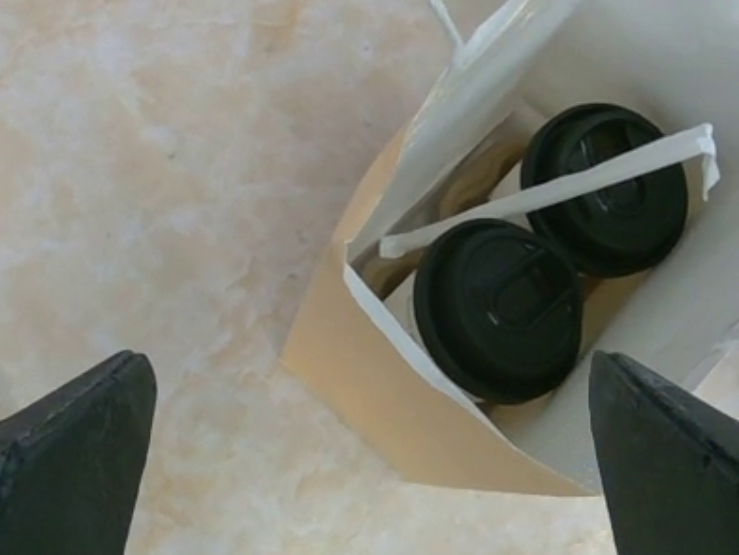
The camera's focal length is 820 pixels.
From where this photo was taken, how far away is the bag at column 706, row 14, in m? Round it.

It's 0.35 m away.

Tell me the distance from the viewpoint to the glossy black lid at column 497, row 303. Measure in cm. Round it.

The glossy black lid at column 497, row 303 sits about 37 cm away.

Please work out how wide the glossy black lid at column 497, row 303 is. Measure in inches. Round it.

3 in, roughly.

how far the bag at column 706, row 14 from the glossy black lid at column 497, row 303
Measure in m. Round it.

About 0.15 m.

